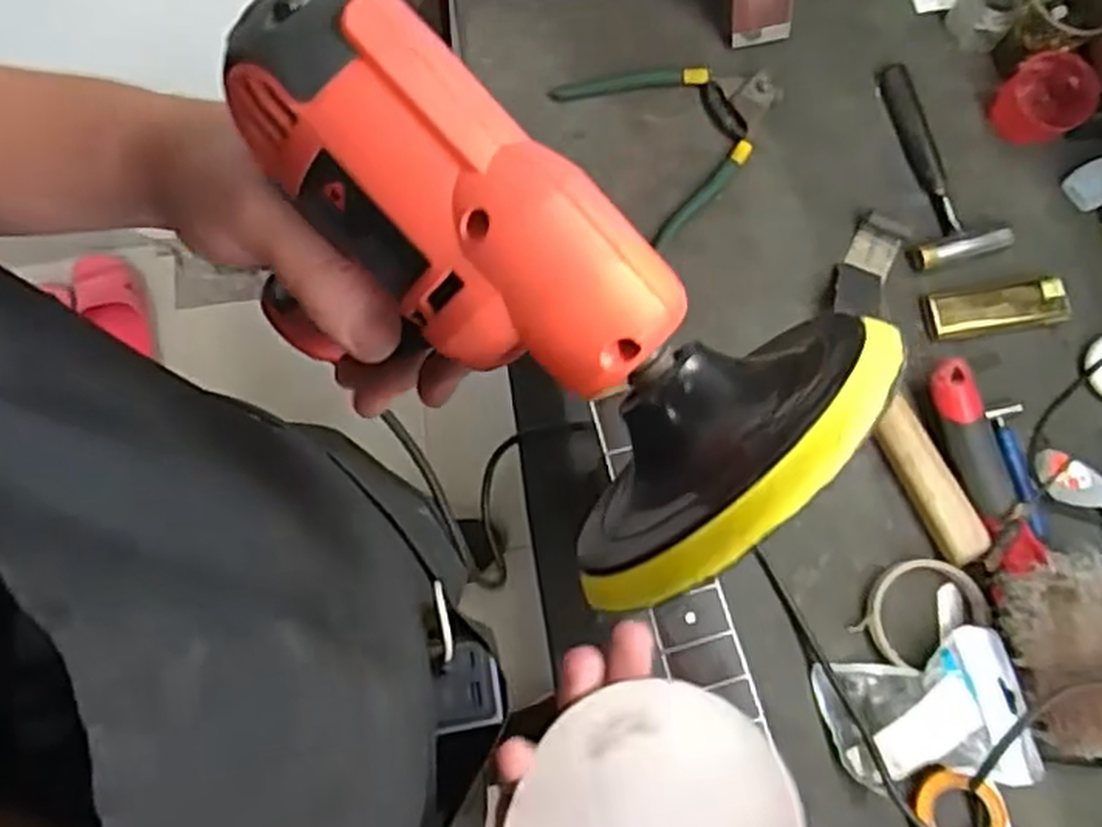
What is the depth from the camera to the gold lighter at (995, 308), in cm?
71.3
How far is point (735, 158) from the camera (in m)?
0.758
